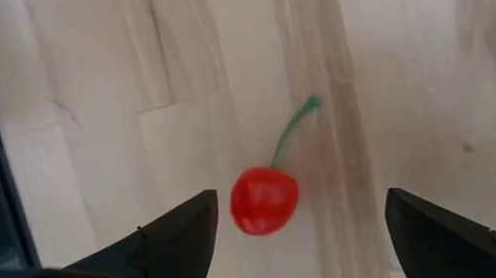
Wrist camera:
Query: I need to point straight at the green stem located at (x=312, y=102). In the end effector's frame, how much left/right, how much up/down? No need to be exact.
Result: 1 centimeter to the right, 3 centimeters up
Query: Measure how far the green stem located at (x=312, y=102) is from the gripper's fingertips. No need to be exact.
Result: 4 centimeters
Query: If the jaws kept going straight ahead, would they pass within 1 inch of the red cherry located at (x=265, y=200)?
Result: yes
